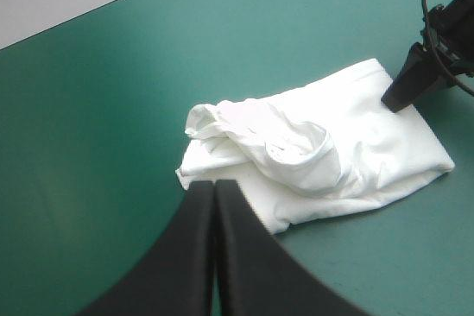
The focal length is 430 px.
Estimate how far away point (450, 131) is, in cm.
47.7
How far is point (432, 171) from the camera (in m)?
0.457
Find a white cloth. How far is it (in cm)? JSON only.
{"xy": [307, 175], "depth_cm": 41.8}
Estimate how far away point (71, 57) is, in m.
0.636
